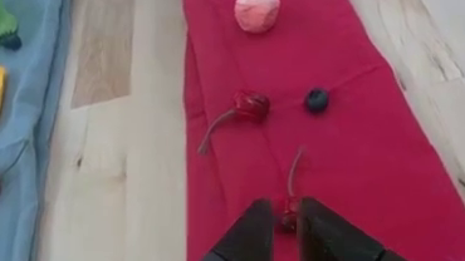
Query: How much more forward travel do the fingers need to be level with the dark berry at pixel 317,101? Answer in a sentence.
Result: The dark berry at pixel 317,101 lies ahead of the gripper tips, along the gripper axis, by 14 centimeters.
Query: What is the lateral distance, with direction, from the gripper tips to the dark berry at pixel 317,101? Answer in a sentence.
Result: The arm's lateral step to align the jaws with the dark berry at pixel 317,101 is 3 centimeters to the right.
